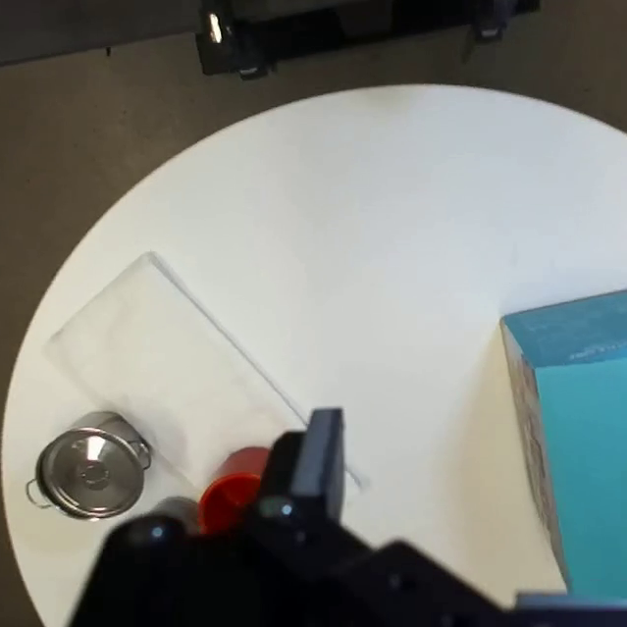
Input: open gripper how much for the lid located at 89,472? Roughly is fine.
Output: 0.11 metres.
Input: Ranking the lid located at 89,472 and the teal-blue cardboard box located at 621,366 by distance from the camera, which comes out farther?
Output: The lid.
